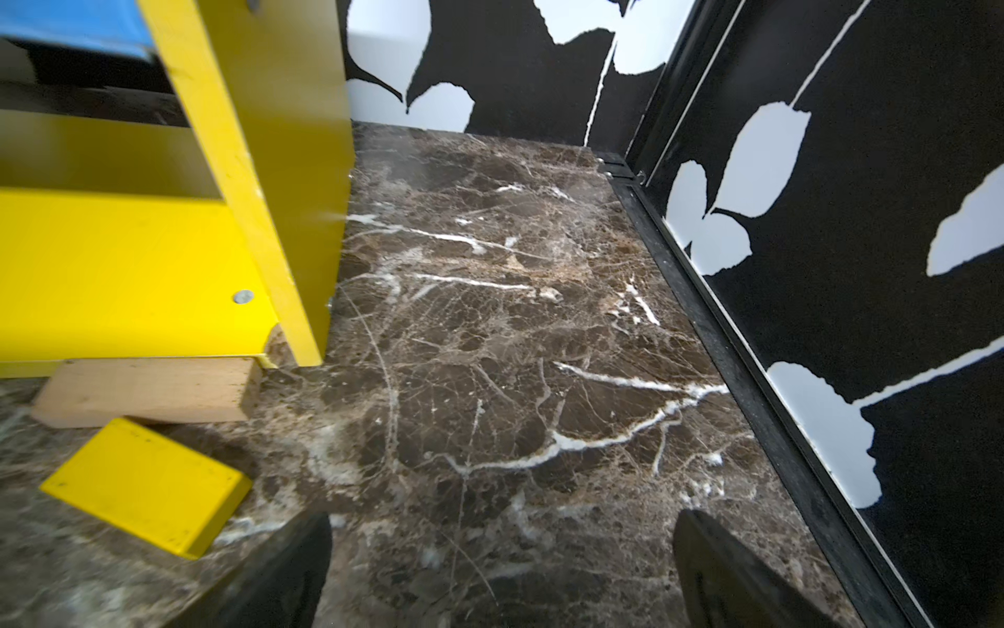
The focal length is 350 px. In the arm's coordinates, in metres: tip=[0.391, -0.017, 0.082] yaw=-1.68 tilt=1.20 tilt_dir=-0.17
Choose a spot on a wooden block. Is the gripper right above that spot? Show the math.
Wooden block: pixel (144, 389)
Where the gripper would land: (473, 571)
Error right in the picture ~ -0.150 m
Error up in the picture ~ 0.055 m
Picture right, in the arm's axes = (cos(yaw), sin(yaw)) = (cos(-1.68), sin(-1.68)) = (-0.109, -0.994)
Picture up, in the arm's axes = (-sin(yaw), cos(yaw)) = (0.994, -0.109)
Move = error right * picture right + error up * picture up = -0.150 * (-0.109, -0.994) + 0.055 * (0.994, -0.109) = (0.071, 0.143) m
New position = tip + move = (0.391, -0.017) + (0.071, 0.143) = (0.462, 0.126) m
Length of the move = sqrt(0.071**2 + 0.143**2) = 0.160 m
Lined up (within 0.02 m)? 0.160 >= 0.02, so no
